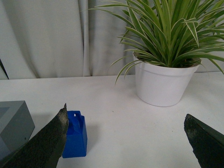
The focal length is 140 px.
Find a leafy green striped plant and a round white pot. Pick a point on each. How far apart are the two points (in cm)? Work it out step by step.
Leafy green striped plant: pixel (168, 31), depth ≈ 31.7 cm
Round white pot: pixel (162, 84), depth ≈ 35.8 cm
Gap across the image ≈ 12.0 cm
Depth gap = 35.8 − 31.7 = 4.1 cm
Straight-line distance = √(gap across the image² + depth gap²) = √(12.0² + 4.1²) = 12.7 cm
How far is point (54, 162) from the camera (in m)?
0.080
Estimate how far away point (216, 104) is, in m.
0.424
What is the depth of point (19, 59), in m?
0.494
